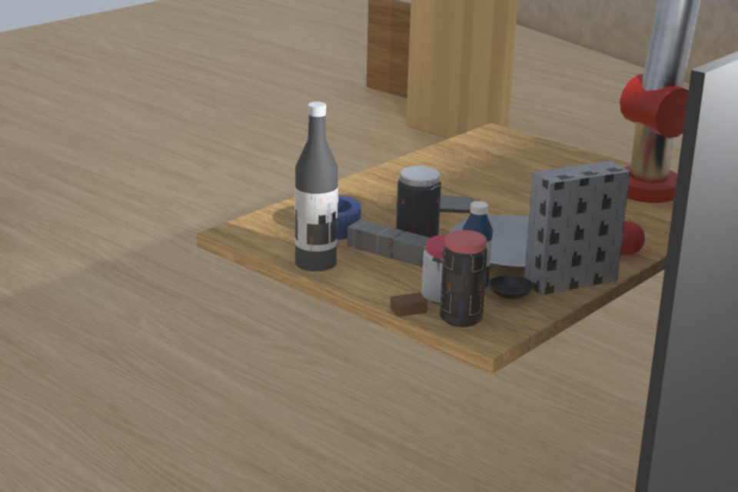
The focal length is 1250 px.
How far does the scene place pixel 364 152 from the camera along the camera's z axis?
5.020m

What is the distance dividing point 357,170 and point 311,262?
261.8cm

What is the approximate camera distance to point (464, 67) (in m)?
5.026

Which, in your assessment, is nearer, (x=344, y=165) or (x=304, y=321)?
(x=304, y=321)

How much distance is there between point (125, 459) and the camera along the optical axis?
9.847 feet

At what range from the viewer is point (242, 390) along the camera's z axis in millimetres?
3309

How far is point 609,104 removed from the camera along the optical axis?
5.692 m

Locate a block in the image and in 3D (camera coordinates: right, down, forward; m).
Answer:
(408,304), at (0.066, 0.098, 2.086)

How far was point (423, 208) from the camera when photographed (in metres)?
2.336

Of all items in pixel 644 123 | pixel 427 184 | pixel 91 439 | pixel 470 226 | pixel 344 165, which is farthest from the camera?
pixel 344 165

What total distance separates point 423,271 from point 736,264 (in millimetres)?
539

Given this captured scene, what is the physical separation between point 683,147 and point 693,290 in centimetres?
22.8

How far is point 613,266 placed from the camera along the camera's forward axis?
2.220 meters

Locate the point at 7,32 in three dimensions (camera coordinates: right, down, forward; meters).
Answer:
(-1.906, -1.124, 6.578)

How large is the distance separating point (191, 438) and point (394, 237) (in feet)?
3.470

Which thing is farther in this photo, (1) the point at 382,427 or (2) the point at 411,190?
(1) the point at 382,427

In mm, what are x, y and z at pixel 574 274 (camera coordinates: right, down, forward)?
(361, 51, 2189)

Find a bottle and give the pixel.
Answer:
(316,197)

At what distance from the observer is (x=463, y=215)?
249.9 cm
